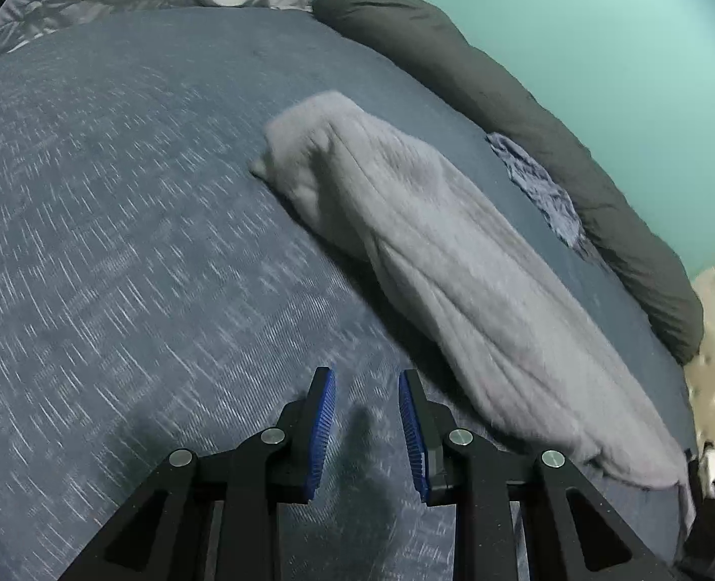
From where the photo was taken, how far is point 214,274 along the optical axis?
0.492 ft

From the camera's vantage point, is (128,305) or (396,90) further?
(396,90)

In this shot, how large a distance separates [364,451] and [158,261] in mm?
143

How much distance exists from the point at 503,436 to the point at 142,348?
9.14 inches

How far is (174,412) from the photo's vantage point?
0.354 ft

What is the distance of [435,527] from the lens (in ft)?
0.446

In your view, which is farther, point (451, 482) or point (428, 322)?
point (428, 322)

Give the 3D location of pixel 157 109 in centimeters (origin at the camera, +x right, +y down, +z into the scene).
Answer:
(-16.6, -14.9, 18.5)

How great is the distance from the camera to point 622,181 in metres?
0.764

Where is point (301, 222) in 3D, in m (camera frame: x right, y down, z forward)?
(-0.036, -0.044, 0.198)

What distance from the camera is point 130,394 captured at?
100mm

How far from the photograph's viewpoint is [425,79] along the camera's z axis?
641 millimetres

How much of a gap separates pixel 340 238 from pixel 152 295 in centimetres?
11.5

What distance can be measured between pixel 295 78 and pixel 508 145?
1.749 ft

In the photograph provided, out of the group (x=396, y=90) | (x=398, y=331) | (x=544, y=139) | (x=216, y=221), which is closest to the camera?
(x=216, y=221)

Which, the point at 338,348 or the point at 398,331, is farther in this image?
the point at 398,331

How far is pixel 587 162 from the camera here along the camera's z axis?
68.6 cm

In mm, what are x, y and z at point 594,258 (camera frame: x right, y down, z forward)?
(617, -86, 637)

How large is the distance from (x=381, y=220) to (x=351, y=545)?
0.553 feet

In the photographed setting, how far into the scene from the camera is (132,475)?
0.083 metres

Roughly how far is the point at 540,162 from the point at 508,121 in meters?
0.134

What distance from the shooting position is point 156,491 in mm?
50

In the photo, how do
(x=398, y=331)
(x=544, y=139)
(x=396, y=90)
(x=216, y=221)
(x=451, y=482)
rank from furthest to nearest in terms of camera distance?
1. (x=544, y=139)
2. (x=396, y=90)
3. (x=398, y=331)
4. (x=216, y=221)
5. (x=451, y=482)
